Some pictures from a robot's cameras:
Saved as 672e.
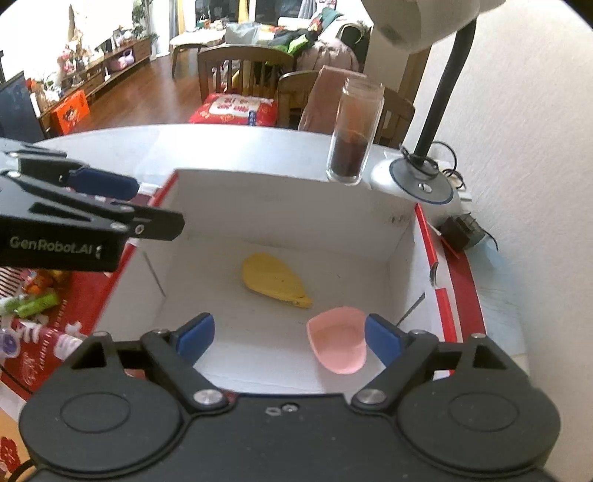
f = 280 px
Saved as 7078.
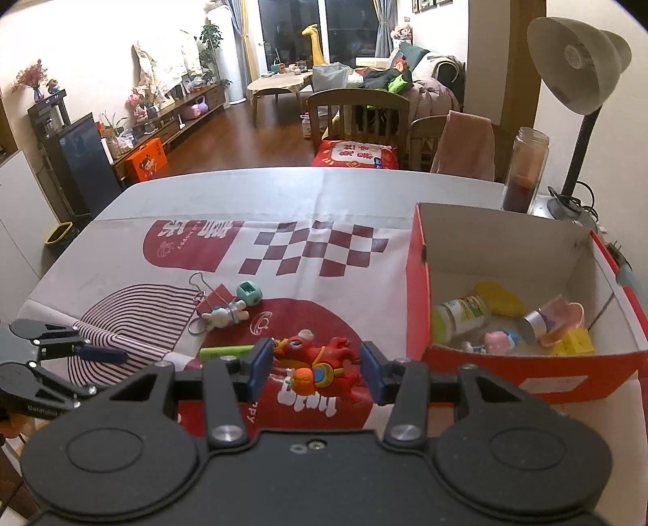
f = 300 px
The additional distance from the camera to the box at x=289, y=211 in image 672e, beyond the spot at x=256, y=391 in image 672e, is 2.8 inches.
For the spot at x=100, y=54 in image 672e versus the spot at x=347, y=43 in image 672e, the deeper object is the spot at x=100, y=54 in image 672e.
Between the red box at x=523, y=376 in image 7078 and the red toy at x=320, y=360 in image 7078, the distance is 7.1 inches.
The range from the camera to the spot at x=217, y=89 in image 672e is 86.9 inches.
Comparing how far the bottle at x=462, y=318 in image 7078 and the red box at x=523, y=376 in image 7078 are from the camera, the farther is the bottle.
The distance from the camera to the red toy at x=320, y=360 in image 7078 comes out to 5.2 inches.
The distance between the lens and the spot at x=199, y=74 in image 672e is 40.1 inches.
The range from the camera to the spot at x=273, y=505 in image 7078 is 1.5 inches.
